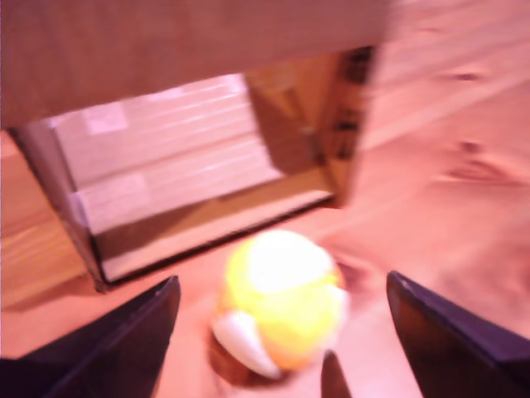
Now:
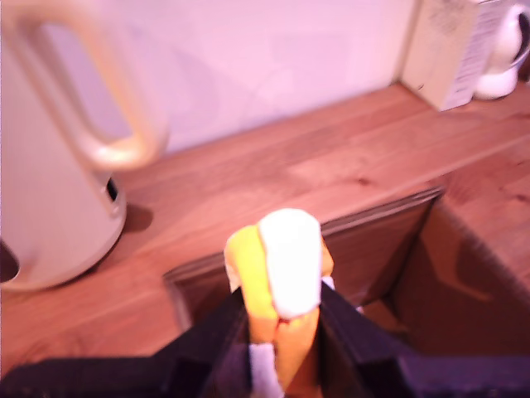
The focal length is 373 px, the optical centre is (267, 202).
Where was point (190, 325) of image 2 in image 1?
on the gripper
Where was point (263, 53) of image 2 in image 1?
out of view
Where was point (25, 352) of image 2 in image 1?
out of view
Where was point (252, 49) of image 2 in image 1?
out of view
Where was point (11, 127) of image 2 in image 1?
out of view
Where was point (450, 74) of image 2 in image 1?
out of view
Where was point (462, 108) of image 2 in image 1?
out of view
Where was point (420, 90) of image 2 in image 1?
out of view
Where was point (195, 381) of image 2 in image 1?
on the gripper
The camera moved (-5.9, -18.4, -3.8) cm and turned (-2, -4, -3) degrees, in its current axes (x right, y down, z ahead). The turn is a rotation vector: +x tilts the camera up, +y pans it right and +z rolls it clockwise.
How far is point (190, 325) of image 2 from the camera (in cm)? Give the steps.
In image 1: it moves with the camera, so can't triangulate
Estimated depth ~ 15.9 cm
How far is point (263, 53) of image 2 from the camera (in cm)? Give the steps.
In image 1: out of view, so can't triangulate
Estimated depth ~ 43.7 cm
